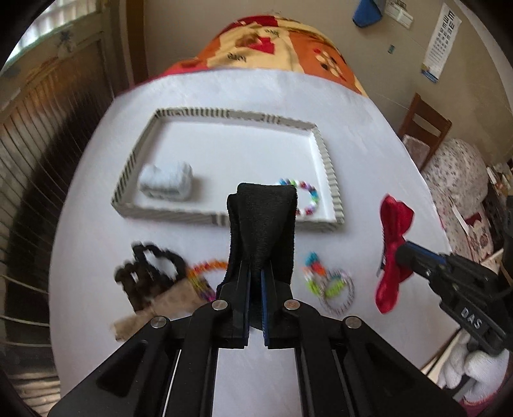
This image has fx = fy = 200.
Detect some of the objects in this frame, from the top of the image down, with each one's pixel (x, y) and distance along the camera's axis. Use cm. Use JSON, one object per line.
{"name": "white tray", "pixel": [224, 149], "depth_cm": 33.6}
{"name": "brown cloth", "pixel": [418, 151], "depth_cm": 78.8}
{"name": "light blue folded cloth", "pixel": [173, 182], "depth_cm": 24.3}
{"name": "colorful beaded bracelet", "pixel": [309, 210], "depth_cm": 29.9}
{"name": "colorful beaded bracelet", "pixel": [195, 273], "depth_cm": 23.0}
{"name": "colorful beaded bracelet", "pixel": [326, 285], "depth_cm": 25.2}
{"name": "brown cloth", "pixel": [182, 297], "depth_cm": 19.2}

